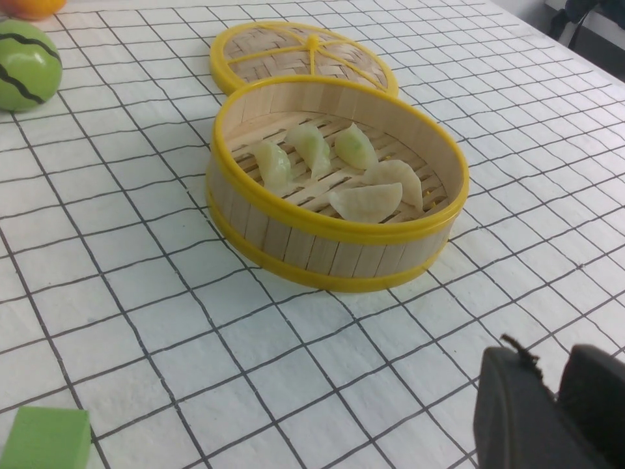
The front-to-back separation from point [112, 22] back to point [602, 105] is 16.1 cm.
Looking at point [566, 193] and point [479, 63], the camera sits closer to point [566, 193].
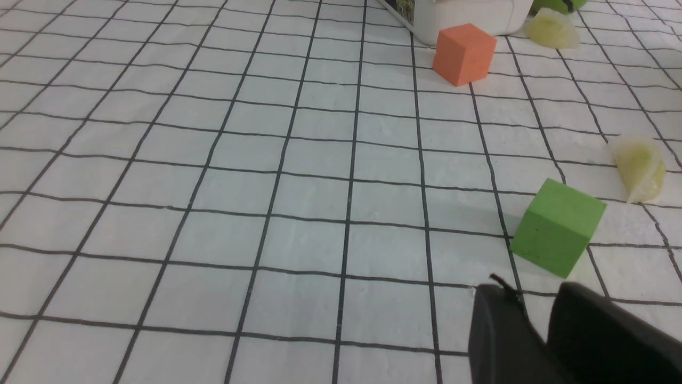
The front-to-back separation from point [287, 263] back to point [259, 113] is 9.9 cm.
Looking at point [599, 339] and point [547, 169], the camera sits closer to point [599, 339].
